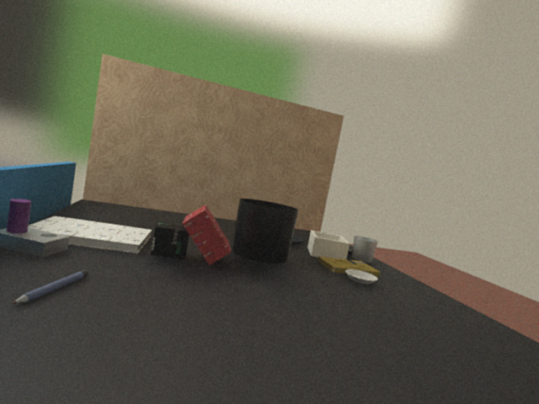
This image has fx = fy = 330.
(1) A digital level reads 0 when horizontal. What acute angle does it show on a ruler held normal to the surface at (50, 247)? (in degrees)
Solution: 0
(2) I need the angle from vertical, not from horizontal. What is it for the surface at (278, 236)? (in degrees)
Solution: 2
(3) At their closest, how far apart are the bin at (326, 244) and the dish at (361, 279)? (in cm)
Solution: 10.9
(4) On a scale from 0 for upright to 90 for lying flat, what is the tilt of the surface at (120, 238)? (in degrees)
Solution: 88
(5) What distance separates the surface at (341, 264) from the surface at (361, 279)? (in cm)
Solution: 9.8
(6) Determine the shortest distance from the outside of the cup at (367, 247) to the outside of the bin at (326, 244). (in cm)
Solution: 2.9
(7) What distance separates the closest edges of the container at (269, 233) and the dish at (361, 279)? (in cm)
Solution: 13.3
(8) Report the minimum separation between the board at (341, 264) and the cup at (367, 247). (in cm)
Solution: 5.1
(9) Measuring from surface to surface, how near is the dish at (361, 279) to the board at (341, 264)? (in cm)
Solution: 0.8
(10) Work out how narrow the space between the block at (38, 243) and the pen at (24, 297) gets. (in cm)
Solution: 9.5
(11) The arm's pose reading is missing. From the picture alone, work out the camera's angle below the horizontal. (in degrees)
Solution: 5
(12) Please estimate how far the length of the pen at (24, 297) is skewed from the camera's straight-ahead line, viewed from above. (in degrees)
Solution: 6
